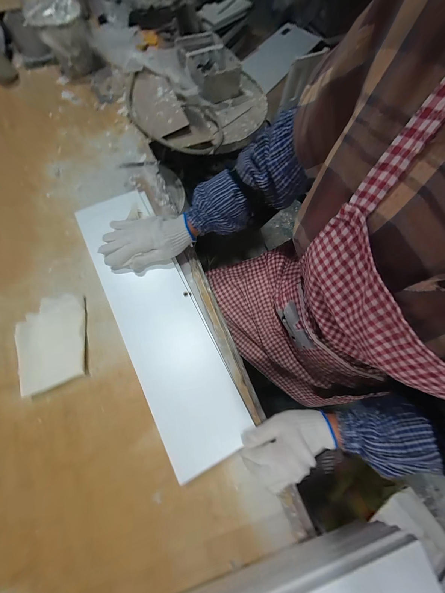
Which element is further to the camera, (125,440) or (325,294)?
(125,440)

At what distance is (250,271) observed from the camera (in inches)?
20.61

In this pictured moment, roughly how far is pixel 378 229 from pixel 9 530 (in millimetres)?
634

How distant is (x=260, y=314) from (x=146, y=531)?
1.382 feet

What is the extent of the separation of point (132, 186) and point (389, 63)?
516mm

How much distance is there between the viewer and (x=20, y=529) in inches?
12.88

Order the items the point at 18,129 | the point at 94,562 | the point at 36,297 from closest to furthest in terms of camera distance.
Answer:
the point at 94,562
the point at 36,297
the point at 18,129

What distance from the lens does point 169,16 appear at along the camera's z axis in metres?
0.828

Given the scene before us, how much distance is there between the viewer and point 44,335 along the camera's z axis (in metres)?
0.387

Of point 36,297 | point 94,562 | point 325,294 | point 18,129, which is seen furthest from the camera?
point 18,129

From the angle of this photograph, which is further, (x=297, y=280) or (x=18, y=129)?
(x=18, y=129)

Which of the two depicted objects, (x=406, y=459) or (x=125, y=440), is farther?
(x=125, y=440)

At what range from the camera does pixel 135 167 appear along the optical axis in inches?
21.78

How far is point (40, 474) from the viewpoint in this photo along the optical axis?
35.1cm

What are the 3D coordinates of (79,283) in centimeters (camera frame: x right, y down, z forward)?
(-29.5, -2.7, 44.8)

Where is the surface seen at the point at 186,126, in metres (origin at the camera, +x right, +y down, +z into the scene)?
(-0.095, -0.455, 0.582)

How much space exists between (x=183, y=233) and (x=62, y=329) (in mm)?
285

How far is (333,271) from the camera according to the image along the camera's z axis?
24.7cm

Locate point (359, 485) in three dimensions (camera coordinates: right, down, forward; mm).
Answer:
(410, 569, 653)

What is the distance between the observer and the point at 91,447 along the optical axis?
36.7 centimetres

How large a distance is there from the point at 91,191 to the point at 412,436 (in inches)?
29.65

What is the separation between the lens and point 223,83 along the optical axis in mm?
628

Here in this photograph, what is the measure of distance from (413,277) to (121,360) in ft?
1.415
